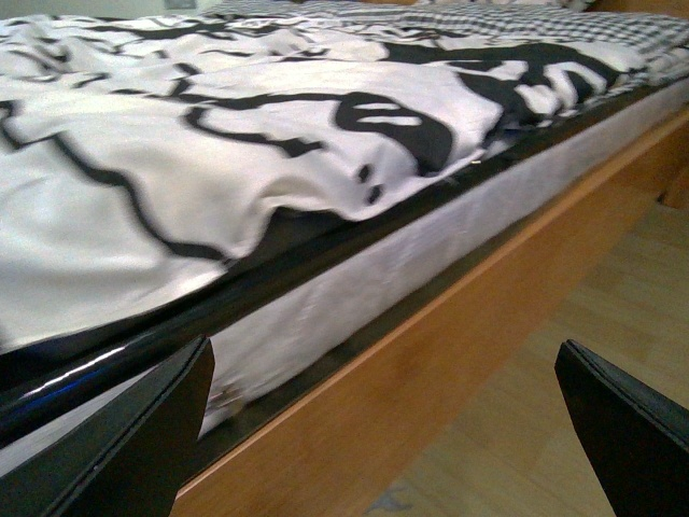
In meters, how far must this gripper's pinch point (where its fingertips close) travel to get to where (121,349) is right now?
0.109

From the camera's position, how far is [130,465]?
0.225 feet

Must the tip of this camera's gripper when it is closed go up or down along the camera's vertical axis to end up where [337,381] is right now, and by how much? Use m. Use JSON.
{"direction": "down", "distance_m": 0.047}

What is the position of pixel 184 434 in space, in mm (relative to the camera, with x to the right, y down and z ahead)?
(-32, 34, 86)

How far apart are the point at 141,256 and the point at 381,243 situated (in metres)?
0.134

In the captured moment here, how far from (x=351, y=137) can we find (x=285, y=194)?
0.060 metres

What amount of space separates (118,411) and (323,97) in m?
0.233

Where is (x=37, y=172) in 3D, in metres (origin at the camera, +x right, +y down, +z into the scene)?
(-0.111, -0.033, 0.153)

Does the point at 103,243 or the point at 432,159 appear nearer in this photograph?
the point at 103,243

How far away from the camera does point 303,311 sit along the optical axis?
21.8 cm

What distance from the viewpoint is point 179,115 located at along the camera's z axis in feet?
0.665

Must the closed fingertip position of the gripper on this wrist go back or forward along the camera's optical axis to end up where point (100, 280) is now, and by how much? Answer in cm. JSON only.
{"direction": "forward", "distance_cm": 4.6}

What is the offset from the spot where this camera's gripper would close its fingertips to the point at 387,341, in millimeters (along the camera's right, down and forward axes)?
(19, 29, 177)

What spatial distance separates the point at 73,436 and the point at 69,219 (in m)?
0.101

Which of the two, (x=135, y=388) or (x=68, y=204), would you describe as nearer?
(x=135, y=388)

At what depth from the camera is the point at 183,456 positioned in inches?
3.42

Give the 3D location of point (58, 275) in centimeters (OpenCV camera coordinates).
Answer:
(-9.4, 0.3, 14.0)

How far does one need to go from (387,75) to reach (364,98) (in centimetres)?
5.0

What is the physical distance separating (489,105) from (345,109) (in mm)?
122

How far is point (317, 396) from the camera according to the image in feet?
0.788

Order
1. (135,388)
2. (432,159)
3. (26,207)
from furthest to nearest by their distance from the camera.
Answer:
(432,159) → (26,207) → (135,388)

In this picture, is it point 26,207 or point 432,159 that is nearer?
point 26,207

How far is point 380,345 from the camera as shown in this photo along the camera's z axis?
275 mm

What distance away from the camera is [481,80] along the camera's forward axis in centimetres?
34.2

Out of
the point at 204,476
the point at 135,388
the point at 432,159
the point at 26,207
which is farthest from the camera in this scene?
the point at 432,159

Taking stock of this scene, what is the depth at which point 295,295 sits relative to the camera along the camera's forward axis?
210 mm

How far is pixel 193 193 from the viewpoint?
166 millimetres
